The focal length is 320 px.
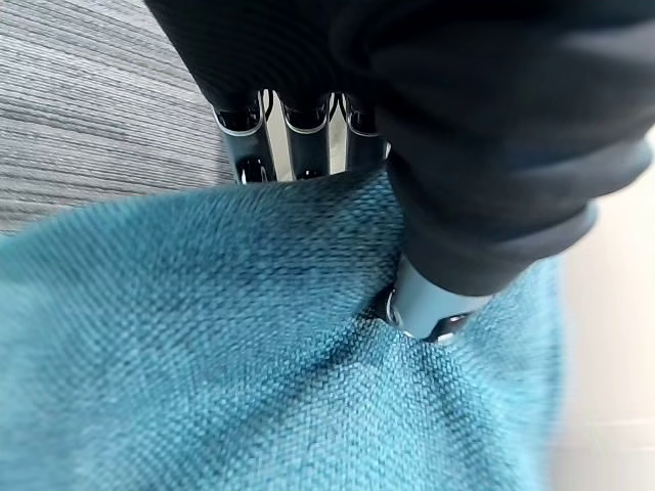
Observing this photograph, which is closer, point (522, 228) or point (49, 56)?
point (522, 228)

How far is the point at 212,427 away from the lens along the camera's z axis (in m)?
0.108

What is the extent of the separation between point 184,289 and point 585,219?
0.389 ft

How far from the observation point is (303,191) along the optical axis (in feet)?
0.388

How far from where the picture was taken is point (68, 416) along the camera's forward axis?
4.32 inches

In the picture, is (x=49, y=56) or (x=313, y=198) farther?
(x=49, y=56)

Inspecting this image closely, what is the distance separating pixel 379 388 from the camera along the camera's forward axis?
4.79 inches

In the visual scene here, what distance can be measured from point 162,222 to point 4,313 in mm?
65

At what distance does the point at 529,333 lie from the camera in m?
0.152

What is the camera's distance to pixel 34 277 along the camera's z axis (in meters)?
0.117

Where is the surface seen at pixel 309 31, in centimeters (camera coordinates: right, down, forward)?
(-0.5, -4.6, 6.3)

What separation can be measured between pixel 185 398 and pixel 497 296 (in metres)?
0.132

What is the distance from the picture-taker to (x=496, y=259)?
0.080m

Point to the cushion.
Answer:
(204, 358)

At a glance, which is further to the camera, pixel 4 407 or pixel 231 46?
pixel 4 407

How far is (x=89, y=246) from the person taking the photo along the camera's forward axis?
11.7cm

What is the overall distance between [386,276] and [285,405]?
58 millimetres

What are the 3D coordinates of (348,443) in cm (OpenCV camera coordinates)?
(0.5, 6.4, 11.4)
